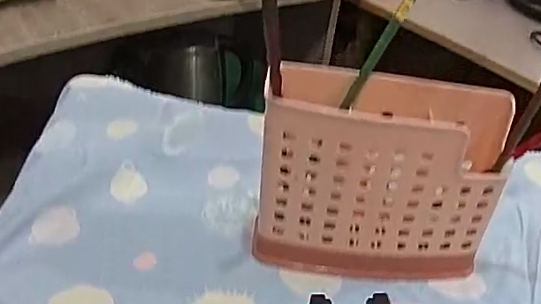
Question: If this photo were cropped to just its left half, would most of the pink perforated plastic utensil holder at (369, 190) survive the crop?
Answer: no

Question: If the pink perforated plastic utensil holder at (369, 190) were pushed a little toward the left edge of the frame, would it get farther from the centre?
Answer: no

